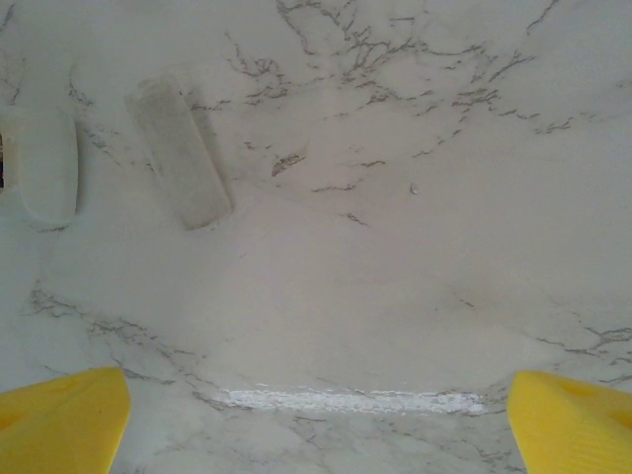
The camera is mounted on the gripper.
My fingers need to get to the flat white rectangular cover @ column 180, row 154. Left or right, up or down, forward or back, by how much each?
About 55 mm to the left, 38 mm up and 83 mm forward.
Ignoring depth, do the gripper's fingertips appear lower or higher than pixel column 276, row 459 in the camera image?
The gripper's fingertips are higher in the camera image.
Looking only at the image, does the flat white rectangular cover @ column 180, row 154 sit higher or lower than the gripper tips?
In the image, the flat white rectangular cover @ column 180, row 154 appears higher than the gripper tips.
